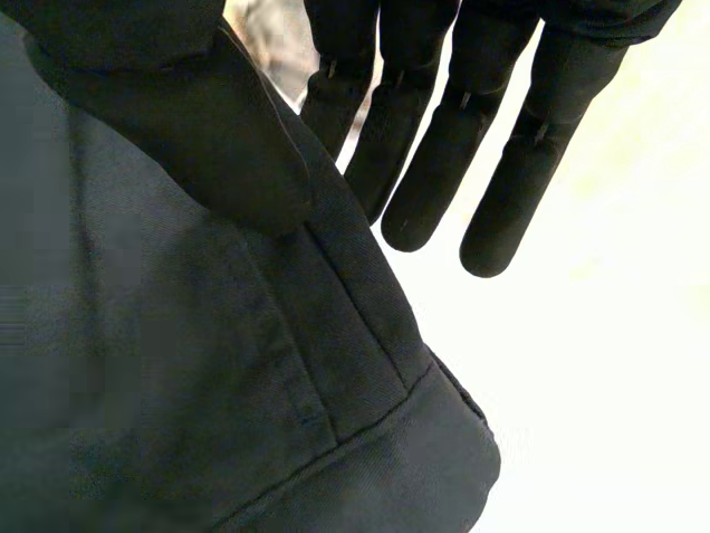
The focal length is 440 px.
please estimate depth for pixel <591, 122> Answer: Around 59.3 centimetres
Less than 24 centimetres from the camera: is that where pixel <606, 186> is? (Y/N) Answer: N
So how far away from us is pixel <663, 324> in this picture? Answer: Around 56.9 centimetres
For the log: distance between pixel <660, 389> and pixel <606, 186>? Answer: Around 27.8 centimetres
Depth to pixel <660, 389>, please. Answer: Around 57.8 centimetres
